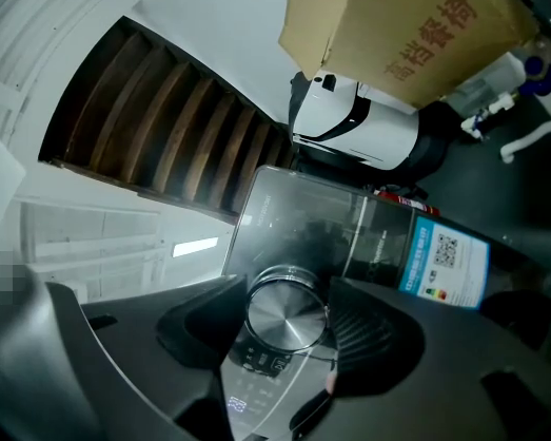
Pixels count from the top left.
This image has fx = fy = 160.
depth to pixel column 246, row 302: 99 millimeters
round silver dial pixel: column 284, row 318
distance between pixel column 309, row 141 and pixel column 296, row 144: 120 millimeters
